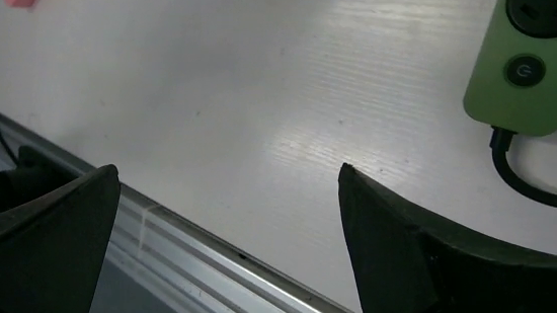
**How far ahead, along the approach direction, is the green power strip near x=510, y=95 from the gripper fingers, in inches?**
Close to 2.4 inches.

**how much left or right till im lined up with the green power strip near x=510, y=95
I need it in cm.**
14.3 centimeters to the right or so.

